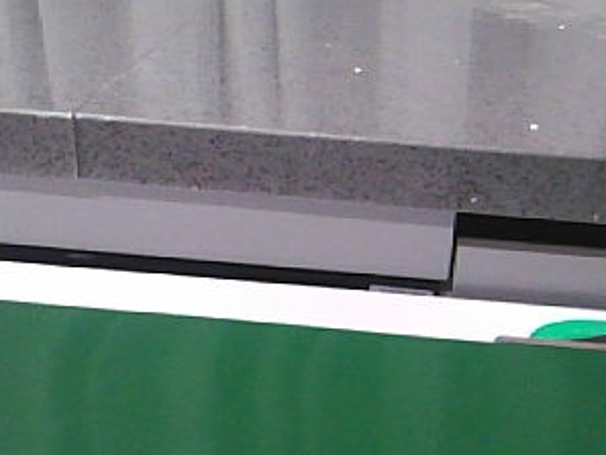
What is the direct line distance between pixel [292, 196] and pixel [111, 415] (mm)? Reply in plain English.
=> Pixel [292, 196] and pixel [111, 415] are 264 mm apart.
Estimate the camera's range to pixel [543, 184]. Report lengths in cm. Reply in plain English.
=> Seen from the camera, pixel [543, 184] lies at a depth of 55 cm.
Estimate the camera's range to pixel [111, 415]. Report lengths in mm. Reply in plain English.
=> Pixel [111, 415] is at a depth of 342 mm.
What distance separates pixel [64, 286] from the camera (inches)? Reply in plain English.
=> In this image, the depth of pixel [64, 286] is roughly 23 in.
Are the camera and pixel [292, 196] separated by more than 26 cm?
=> yes
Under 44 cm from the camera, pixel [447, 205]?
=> no
